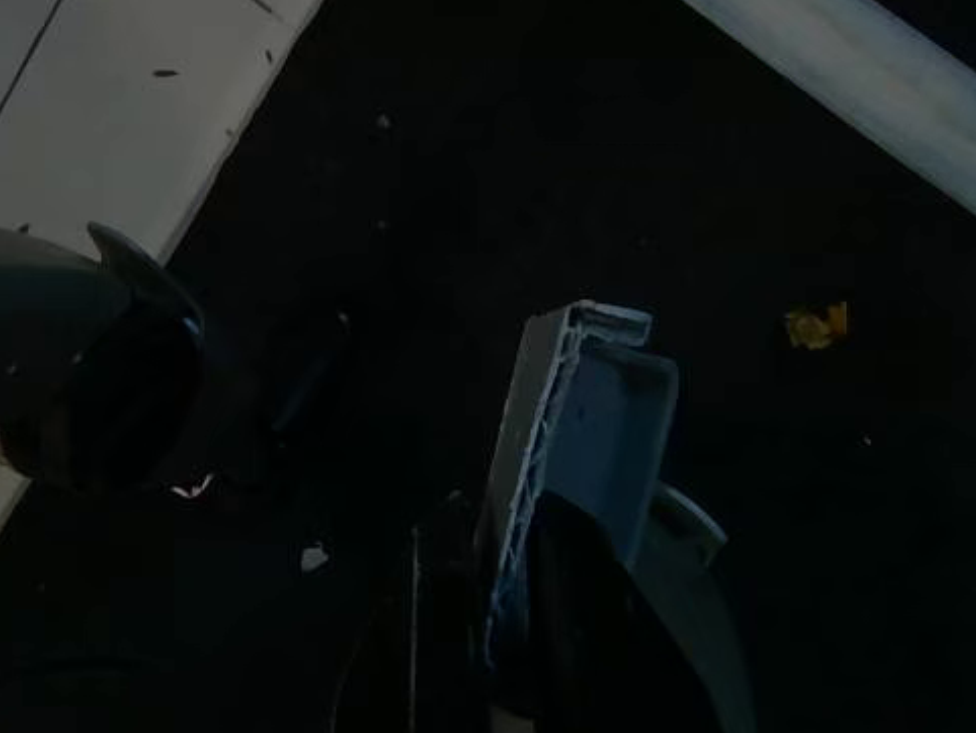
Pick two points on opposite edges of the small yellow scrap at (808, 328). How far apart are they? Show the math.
Physical size ~ 4.2 cm
Opposite edges: (787, 332), (849, 323)
Apparent size = sqrt((849 - 787)**2 + (332 - 323)**2) = 63 px
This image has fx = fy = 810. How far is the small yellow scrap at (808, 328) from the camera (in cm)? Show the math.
Depth = focal length * physical size / apparent size = 810 * 4.2 / 63 = 54.0 cm
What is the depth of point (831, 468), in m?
0.583
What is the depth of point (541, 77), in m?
0.597
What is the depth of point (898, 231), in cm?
55.4
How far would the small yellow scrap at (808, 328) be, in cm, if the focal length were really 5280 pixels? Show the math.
Depth = focal length * physical size / apparent size = 5280 * 4.2 / 63 = 352.0 cm
